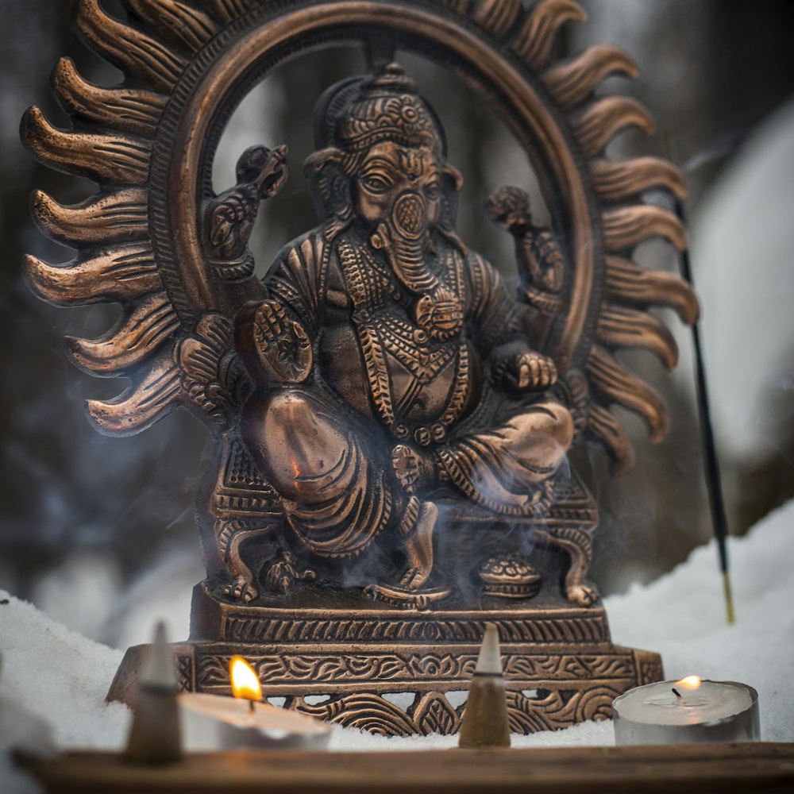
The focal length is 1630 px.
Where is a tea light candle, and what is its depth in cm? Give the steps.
Pixel: (245, 718)
Opposite edges: (180, 707), (329, 733)
Size in the image = √((329 - 180)² + (733 - 707)²) = 151 px
Actual size ≈ 3.5 cm
Distance = focal length × actual size / size in the image = 1630 × 3.5 / 151 = 37.8 cm
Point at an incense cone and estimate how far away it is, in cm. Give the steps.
Pixel: (156, 708)
Opposite edges: (152, 762), (162, 624)
Size in the image = √((162 - 152)² + (762 - 624)²) = 138 px
Actual size ≈ 3.0 cm
Distance = focal length × actual size / size in the image = 1630 × 3.0 / 138 = 35.4 cm
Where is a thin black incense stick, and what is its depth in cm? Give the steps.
Pixel: (705, 428)
Opposite edges: (669, 138), (729, 622)
Size in the image = √((729 - 669)² + (622 - 138)²) = 488 px
Actual size ≈ 18.3 cm
Distance = focal length × actual size / size in the image = 1630 × 18.3 / 488 = 61.1 cm
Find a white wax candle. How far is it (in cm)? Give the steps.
Pixel: (687, 713)
Opposite edges: (614, 716), (757, 710)
Size in the image = √((757 - 614)² + (716 - 710)²) = 143 px
Actual size ≈ 3.9 cm
Distance = focal length × actual size / size in the image = 1630 × 3.9 / 143 = 44.5 cm
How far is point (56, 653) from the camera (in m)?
0.47
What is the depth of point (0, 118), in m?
0.56
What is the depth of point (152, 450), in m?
0.54
